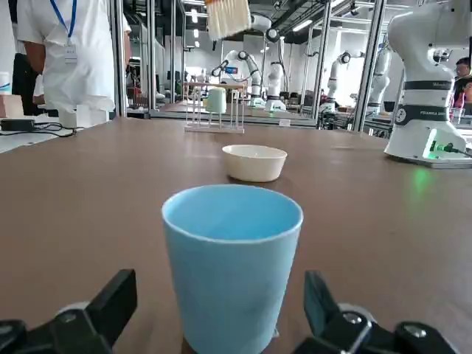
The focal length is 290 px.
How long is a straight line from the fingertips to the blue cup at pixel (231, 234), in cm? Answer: 4.2 centimetres from the fingertips.
